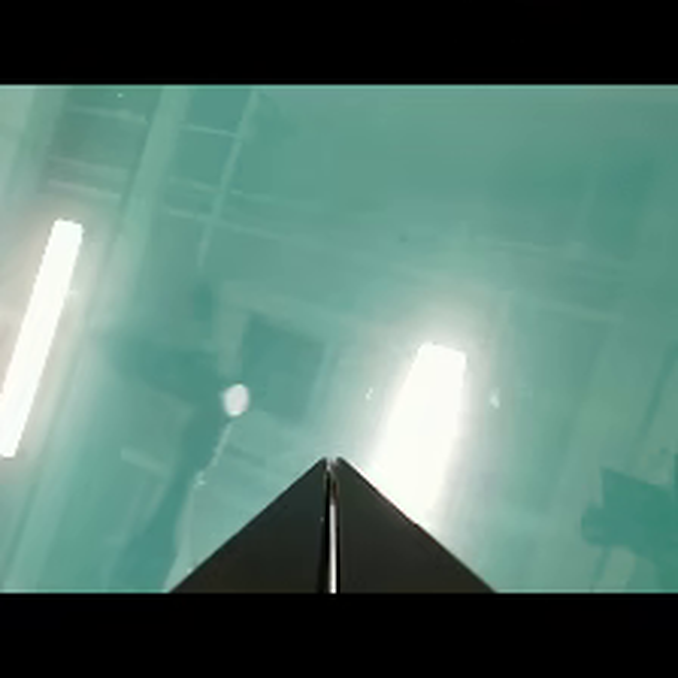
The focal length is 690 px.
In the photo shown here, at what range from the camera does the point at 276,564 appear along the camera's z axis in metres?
0.111

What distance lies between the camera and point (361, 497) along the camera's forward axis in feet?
0.457

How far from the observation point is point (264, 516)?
13.2cm

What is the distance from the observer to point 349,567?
11.7 centimetres

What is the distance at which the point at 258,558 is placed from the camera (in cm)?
11.4

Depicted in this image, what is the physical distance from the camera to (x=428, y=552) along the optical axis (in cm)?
11.4

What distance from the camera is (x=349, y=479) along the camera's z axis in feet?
0.495

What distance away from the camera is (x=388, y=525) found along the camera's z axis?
12.5 cm
